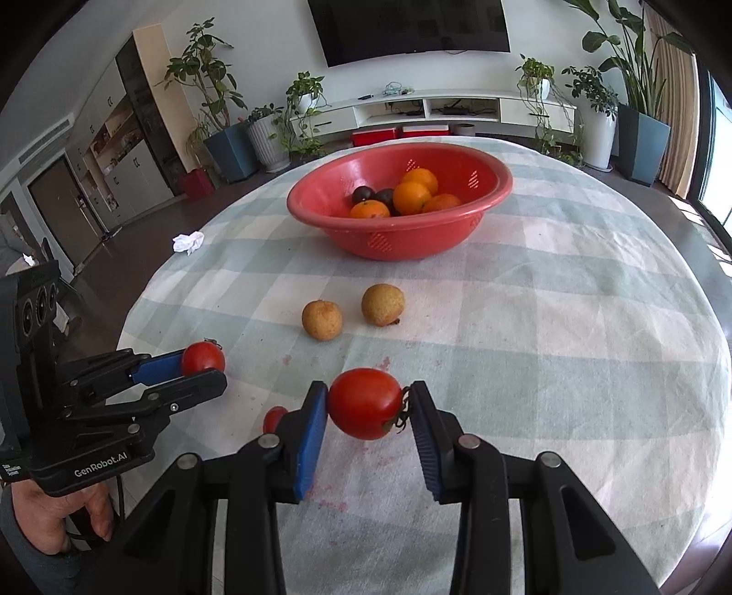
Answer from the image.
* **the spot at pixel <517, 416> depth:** 12.8 cm.
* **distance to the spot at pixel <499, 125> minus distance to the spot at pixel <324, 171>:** 130.7 cm.
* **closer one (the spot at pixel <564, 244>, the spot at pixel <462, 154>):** The spot at pixel <564, 244>.
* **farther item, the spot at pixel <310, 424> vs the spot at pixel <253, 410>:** The spot at pixel <253, 410>.
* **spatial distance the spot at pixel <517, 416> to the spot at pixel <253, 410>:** 15.9 cm.
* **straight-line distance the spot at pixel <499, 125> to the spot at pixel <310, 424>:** 233.4 cm.
